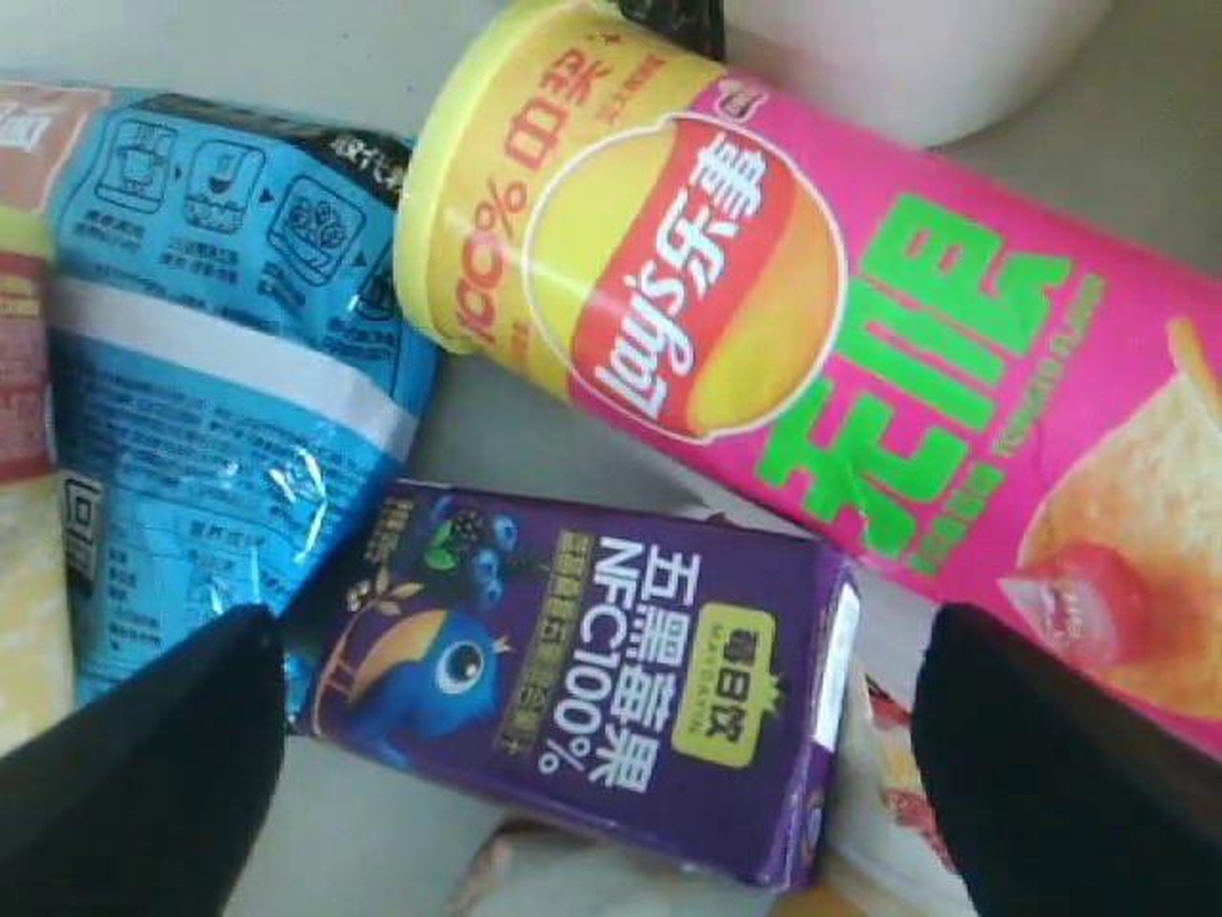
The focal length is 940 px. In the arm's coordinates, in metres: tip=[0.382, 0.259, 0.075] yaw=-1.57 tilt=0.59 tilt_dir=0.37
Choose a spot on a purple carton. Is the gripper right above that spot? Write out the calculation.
Purple carton: at (575, 698)
Going straight down, the gripper lands at: (638, 657)
Offset right in the picture ≈ -0.010 m
Offset up in the picture ≈ -0.007 m
Picture right, in the arm's axes = (cos(yaw), sin(yaw)) = (cos(-1.57), sin(-1.57)) = (0.001, -1.000)
Picture up, in the arm's axes = (-sin(yaw), cos(yaw)) = (1.000, 0.001)
Move = offset right × picture right + offset up × picture up = -0.010 × (0.001, -1.000) + (-0.007) × (1.000, 0.001) = (-0.007, 0.010) m
New position = tip + move = (0.382, 0.259) + (-0.007, 0.010) = (0.375, 0.269) m
Distance to move = √((-0.007)² + 0.010²) = 0.012 m
Lined up (within 0.02 m)? 0.012 < 0.02, so yes
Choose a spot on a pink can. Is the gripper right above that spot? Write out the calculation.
Pink can: at (860, 365)
Going straight down, the gripper lands at: (638, 657)
Offset right in the picture ≈ 0.034 m
Offset up in the picture ≈ 0.042 m
Picture right, in the arm's axes = (cos(yaw), sin(yaw)) = (cos(-1.57), sin(-1.57)) = (0.001, -1.000)
Picture up, in the arm's axes = (-sin(yaw), cos(yaw)) = (1.000, 0.001)
Move = offset right × picture right + offset up × picture up = 0.034 × (0.001, -1.000) + 0.042 × (1.000, 0.001) = (0.042, -0.034) m
New position = tip + move = (0.382, 0.259) + (0.042, -0.034) = (0.424, 0.225) m
Distance to move = √(0.042² + (-0.034)²) = 0.054 m
Lined up (within 0.02 m)? 0.054 ≥ 0.02, so no
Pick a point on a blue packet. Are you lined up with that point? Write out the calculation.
Blue packet: at (212, 365)
Going straight down, the gripper lands at: (638, 657)
Offset right in the picture ≈ -0.079 m
Offset up in the picture ≈ 0.049 m
Picture right, in the arm's axes = (cos(yaw), sin(yaw)) = (cos(-1.57), sin(-1.57)) = (0.001, -1.000)
Picture up, in the arm's axes = (-sin(yaw), cos(yaw)) = (1.000, 0.001)
Move = offset right × picture right + offset up × picture up = -0.079 × (0.001, -1.000) + 0.049 × (1.000, 0.001) = (0.049, 0.079) m
New position = tip + move = (0.382, 0.259) + (0.049, 0.079) = (0.431, 0.338) m
Distance to move = √(0.049² + 0.079²) = 0.093 m
Lined up (within 0.02 m)? 0.093 ≥ 0.02, so no
